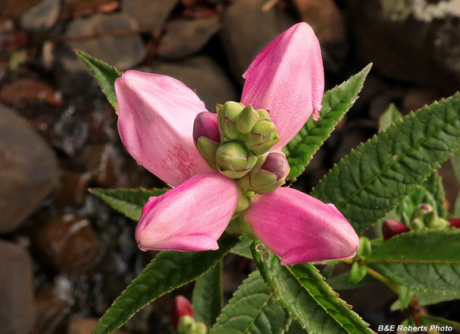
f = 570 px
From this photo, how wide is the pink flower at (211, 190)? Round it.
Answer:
0.06 m
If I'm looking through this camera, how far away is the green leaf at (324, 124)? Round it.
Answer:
0.14 m
